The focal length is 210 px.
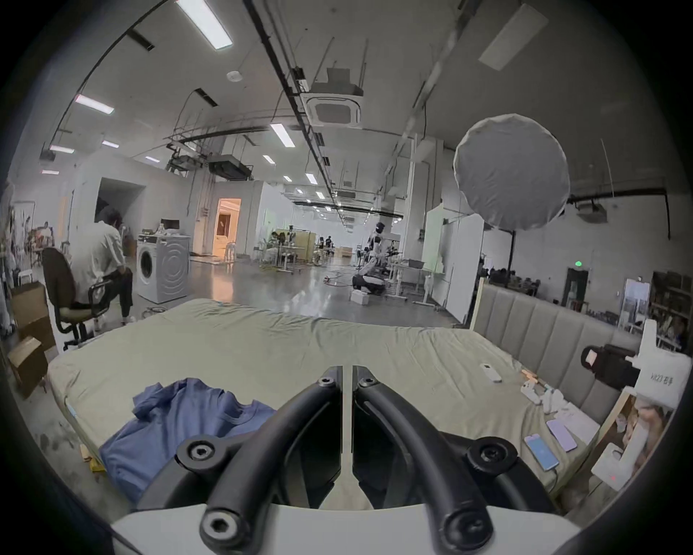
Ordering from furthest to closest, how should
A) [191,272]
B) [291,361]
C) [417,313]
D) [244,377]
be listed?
[191,272] > [417,313] > [291,361] > [244,377]

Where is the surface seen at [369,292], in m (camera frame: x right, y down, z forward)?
(0.471, 0.288, 4.269)

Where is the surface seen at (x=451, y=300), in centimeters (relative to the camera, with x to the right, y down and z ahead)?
(185.2, 39.8, 333.4)

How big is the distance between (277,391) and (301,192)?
7.97m

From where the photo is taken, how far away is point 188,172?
5.37 m

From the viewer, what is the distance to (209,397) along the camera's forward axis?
1.352 feet

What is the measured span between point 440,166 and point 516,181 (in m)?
5.76

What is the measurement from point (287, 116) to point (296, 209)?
143.88 inches

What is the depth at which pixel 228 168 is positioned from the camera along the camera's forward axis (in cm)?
547.7

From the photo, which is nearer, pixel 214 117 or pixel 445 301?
pixel 445 301

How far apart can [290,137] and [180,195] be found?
4.72m

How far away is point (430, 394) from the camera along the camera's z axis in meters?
0.60

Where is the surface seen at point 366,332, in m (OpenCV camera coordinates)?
(0.106, 0.298, 1.101)

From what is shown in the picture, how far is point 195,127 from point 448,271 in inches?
357.98

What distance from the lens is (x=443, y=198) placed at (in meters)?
5.95

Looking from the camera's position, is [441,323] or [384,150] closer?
[441,323]

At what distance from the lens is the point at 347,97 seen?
2348 mm

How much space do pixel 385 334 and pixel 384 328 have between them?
0.08 m

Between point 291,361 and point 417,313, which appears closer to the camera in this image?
point 291,361

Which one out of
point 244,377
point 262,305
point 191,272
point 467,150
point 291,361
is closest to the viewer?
point 244,377

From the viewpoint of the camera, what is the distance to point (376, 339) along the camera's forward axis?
3.356 ft

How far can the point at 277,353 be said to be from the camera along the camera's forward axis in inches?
29.46

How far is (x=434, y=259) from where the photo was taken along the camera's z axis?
3922 millimetres
